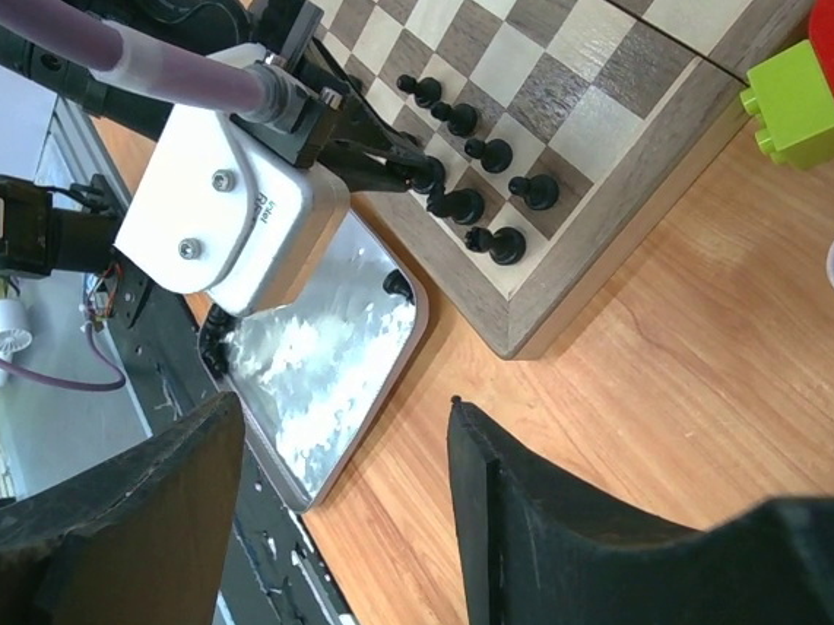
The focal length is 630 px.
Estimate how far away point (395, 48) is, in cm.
34.5
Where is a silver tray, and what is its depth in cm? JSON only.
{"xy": [320, 352], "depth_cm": 41.3}
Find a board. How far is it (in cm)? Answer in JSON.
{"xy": [608, 101], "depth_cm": 25.6}
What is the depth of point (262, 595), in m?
0.456
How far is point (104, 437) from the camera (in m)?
0.675
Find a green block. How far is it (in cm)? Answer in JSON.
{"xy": [805, 137], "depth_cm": 20.2}
